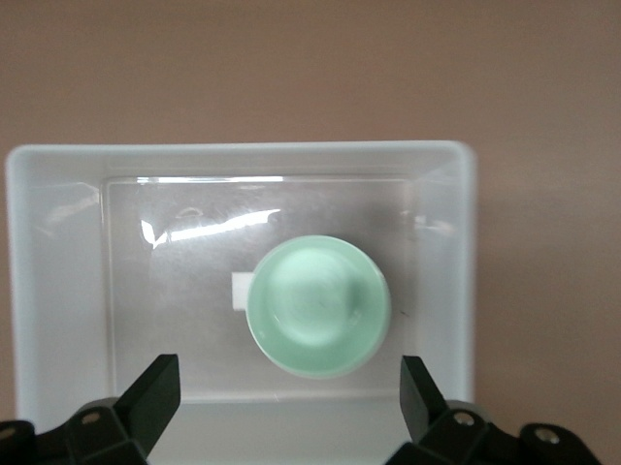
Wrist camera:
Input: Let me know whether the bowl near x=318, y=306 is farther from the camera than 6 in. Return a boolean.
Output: True
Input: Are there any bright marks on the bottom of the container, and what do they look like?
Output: Shiny white streaks of reflected light
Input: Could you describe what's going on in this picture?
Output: A pale green bowl sits inside a translucent whitish plastic bin on a brown surface. Two black gripper fingers reach in from the bottom corners of the view. Nothing is being held between them.
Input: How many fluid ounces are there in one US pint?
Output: 16 US fluid ounces
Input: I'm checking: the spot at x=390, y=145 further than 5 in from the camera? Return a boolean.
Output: True
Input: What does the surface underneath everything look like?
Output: A plain brown surface
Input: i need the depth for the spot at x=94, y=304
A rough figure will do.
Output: Measured from the camera, the spot at x=94, y=304 is 14 in away.
